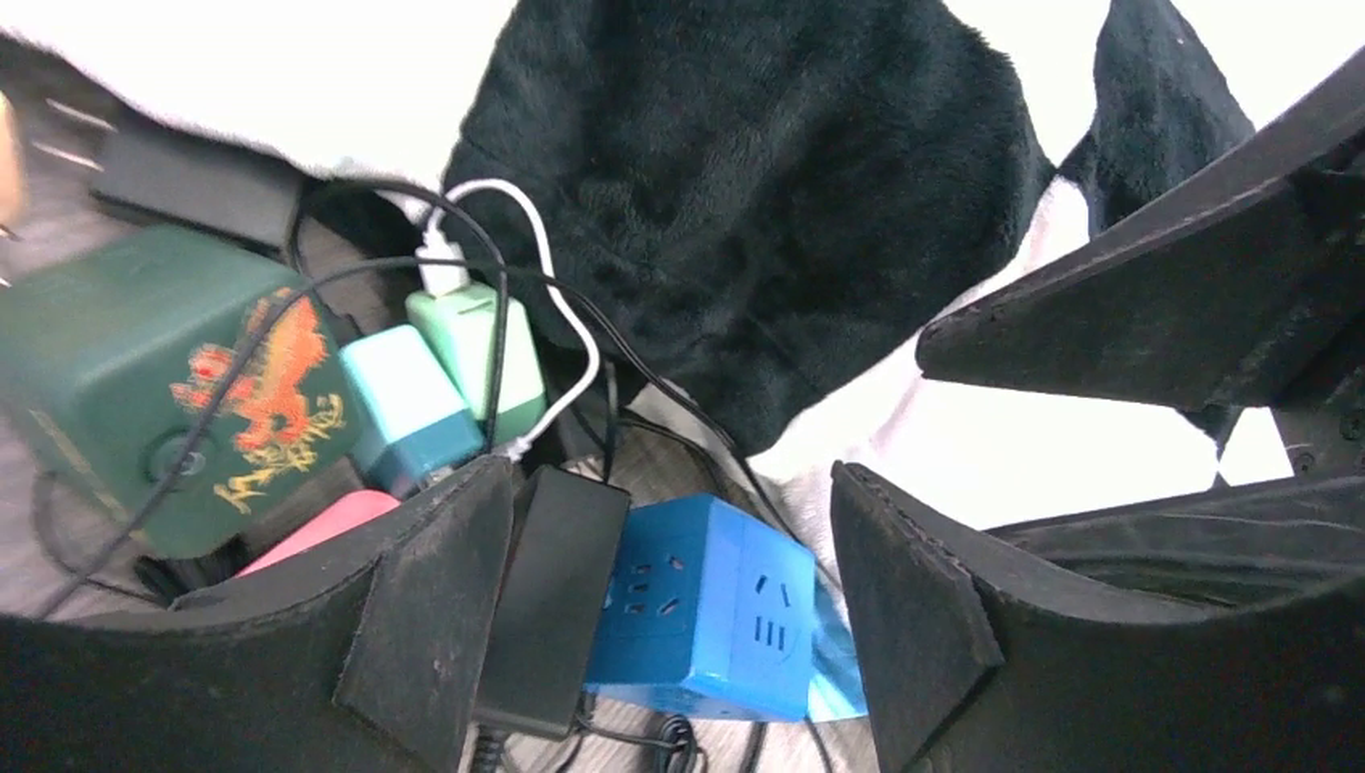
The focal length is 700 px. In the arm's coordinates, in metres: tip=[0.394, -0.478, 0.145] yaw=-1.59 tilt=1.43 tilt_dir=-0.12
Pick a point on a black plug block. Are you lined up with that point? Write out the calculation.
Black plug block: pixel (570, 508)
Where the gripper would land if it went straight down: (548, 545)
Gap right in the image ≈ 0.005 m
Gap up in the image ≈ 0.011 m
Image right, in the arm's axes = (cos(yaw), sin(yaw)) = (cos(-1.59), sin(-1.59)) = (-0.019, -1.000)
Image up, in the arm's axes = (-sin(yaw), cos(yaw)) = (1.000, -0.019)
Move = gap right × image right + gap up × image up = 0.005 × (-0.019, -1.000) + 0.011 × (1.000, -0.019) = (0.011, -0.005) m
New position = tip + move = (0.394, -0.478) + (0.011, -0.005) = (0.405, -0.483) m
Length of the move = √(0.011² + (-0.005)²) = 0.012 m
Lined up (within 0.02 m)? 0.012 < 0.02, so yes
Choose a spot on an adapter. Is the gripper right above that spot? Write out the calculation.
Adapter: pixel (419, 435)
Where the gripper would land if it went straight down: (548, 545)
Gap right in the image ≈ -0.037 m
Gap up in the image ≈ 0.029 m
Image right, in the arm's axes = (cos(yaw), sin(yaw)) = (cos(-1.59), sin(-1.59)) = (-0.019, -1.000)
Image up, in the arm's axes = (-sin(yaw), cos(yaw)) = (1.000, -0.019)
Move = gap right × image right + gap up × image up = -0.037 × (-0.019, -1.000) + 0.029 × (1.000, -0.019) = (0.030, 0.036) m
New position = tip + move = (0.394, -0.478) + (0.030, 0.036) = (0.424, -0.442) m
Length of the move = √(0.030² + 0.036²) = 0.047 m
Lined up (within 0.02 m)? 0.047 ≥ 0.02, so no
